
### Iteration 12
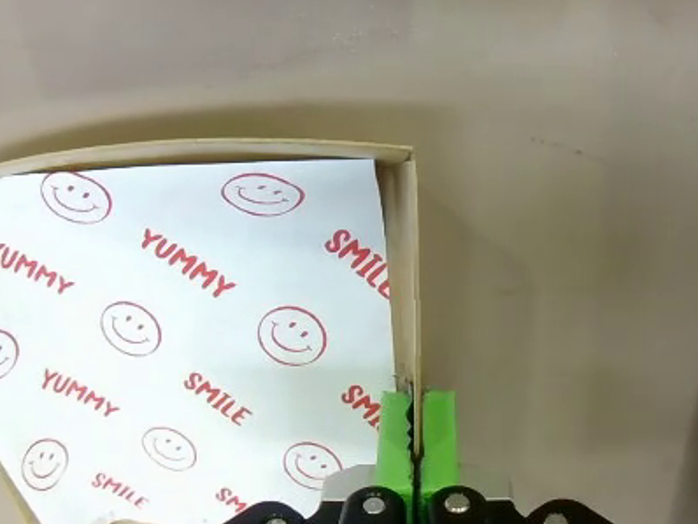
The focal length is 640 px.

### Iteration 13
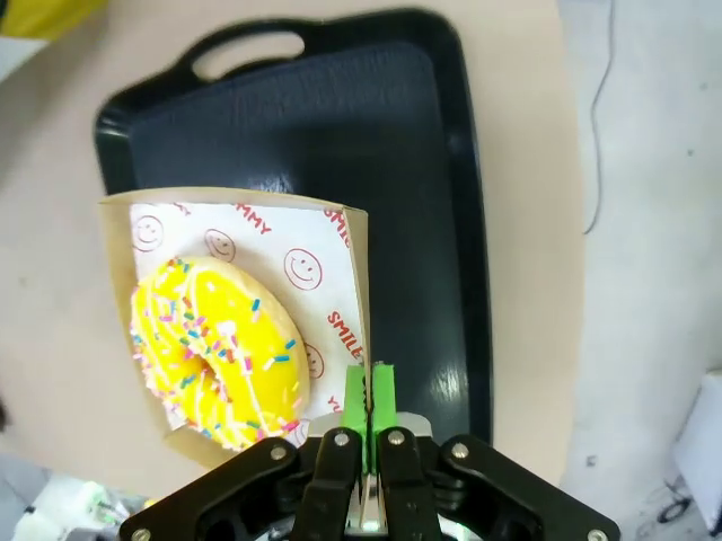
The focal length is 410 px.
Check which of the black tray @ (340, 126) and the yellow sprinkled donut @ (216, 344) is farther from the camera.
The black tray is further away.
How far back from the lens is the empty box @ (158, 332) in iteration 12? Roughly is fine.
It's 6 inches away.
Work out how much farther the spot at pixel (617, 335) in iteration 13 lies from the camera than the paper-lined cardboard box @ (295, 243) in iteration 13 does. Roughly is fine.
It's 43 inches deeper.
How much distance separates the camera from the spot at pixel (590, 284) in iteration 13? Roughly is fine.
I'd say 46 inches.
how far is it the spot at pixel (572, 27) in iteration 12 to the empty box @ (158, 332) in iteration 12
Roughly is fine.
roughly 5 inches
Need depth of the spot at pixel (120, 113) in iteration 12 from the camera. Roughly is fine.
I'd estimate 6 inches.
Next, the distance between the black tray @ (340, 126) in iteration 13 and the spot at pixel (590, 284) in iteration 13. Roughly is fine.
approx 46 inches
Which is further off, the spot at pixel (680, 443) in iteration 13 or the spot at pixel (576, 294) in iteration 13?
The spot at pixel (680, 443) in iteration 13 lies farther out.
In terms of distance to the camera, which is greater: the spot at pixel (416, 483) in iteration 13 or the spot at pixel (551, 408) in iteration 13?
Farther: the spot at pixel (551, 408) in iteration 13
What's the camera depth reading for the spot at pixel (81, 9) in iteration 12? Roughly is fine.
Roughly 6 inches from the viewpoint.
